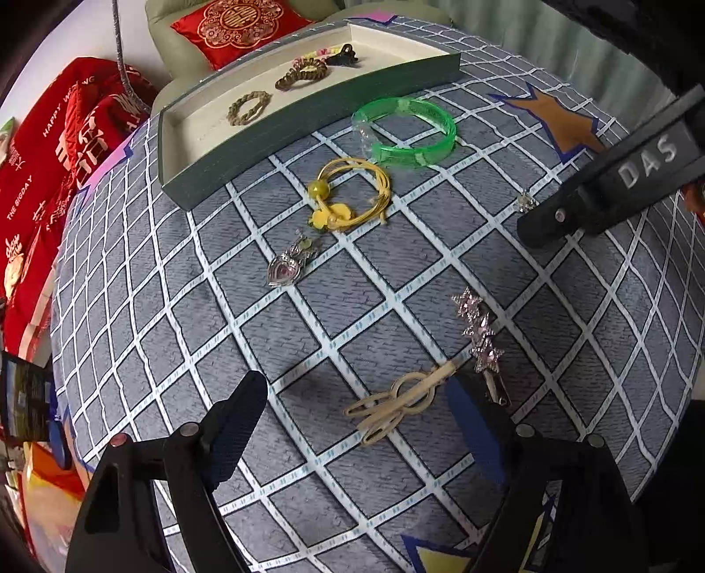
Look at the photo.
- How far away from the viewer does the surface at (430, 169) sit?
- Roughly 15.6 cm from the viewpoint.
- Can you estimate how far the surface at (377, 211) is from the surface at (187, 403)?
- Just about 15.8 cm.
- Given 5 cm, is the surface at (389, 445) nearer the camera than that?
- No
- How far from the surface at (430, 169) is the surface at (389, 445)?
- Close to 16.1 cm.
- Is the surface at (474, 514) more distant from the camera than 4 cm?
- Yes
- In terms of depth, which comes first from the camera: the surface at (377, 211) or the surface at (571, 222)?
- The surface at (571, 222) is the nearer one.
